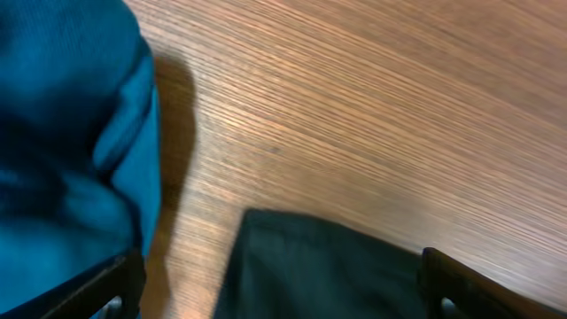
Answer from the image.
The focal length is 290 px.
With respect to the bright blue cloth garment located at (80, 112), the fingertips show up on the right side of the frame.
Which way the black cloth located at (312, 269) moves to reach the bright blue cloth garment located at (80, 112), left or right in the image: left.
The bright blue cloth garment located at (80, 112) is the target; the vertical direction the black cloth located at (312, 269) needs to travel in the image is up.
